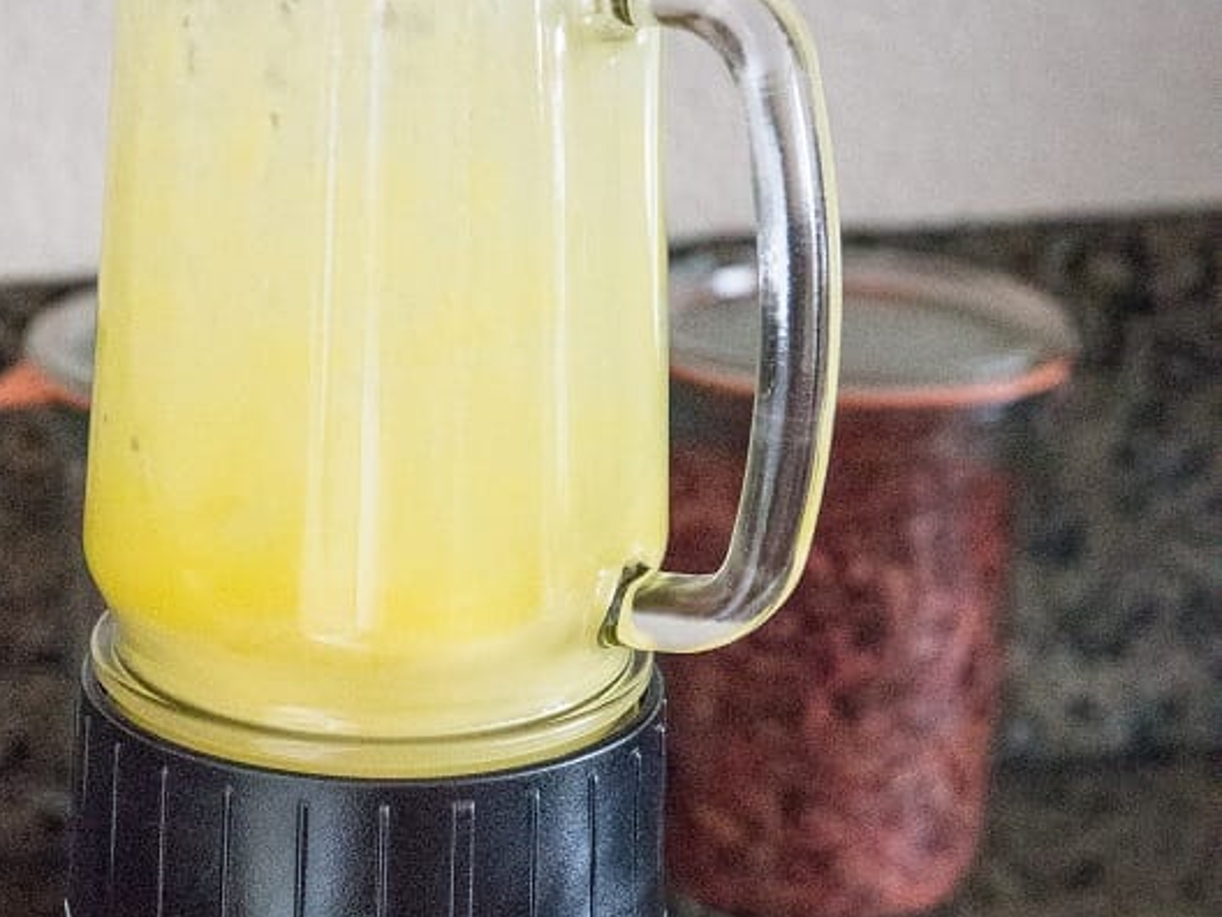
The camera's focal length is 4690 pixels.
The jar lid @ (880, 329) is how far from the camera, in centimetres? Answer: 116.2 cm
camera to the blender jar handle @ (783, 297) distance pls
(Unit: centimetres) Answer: 77.1 cm
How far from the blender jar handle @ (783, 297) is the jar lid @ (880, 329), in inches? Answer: 15.6 in
